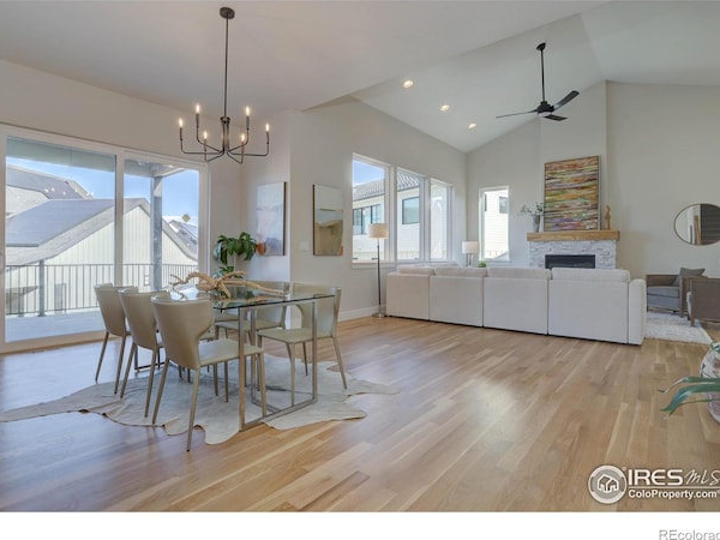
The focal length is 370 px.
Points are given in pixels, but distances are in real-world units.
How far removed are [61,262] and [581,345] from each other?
625cm

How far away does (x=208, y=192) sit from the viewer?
5521 mm

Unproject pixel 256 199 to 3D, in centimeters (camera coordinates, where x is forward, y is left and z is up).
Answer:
(565, 161, 109)

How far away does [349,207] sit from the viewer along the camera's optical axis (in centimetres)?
610

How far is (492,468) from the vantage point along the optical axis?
1790 mm

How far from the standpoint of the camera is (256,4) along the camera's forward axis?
307cm

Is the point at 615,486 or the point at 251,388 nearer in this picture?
the point at 615,486

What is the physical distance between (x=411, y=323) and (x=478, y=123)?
16.6 feet

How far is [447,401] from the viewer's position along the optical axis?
2644 mm

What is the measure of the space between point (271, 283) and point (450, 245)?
21.9 feet

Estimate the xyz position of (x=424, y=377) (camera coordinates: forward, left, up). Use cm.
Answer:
(318, -55, -92)

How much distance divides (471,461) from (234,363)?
8.58 feet

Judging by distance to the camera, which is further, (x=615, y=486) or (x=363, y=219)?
(x=363, y=219)

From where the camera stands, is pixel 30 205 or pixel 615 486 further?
pixel 30 205

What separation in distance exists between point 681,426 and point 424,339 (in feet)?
8.63

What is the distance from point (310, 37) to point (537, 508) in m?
4.01

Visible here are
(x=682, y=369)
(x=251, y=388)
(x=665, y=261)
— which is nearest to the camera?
(x=251, y=388)

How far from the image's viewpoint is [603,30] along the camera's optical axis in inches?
217

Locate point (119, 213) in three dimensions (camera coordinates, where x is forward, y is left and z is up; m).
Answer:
(4.63, 3.08, 0.73)

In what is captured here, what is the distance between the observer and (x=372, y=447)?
1.99 meters

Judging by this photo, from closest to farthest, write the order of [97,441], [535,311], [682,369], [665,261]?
1. [97,441]
2. [682,369]
3. [535,311]
4. [665,261]

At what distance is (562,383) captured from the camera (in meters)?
3.06

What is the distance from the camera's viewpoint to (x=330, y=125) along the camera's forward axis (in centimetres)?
577
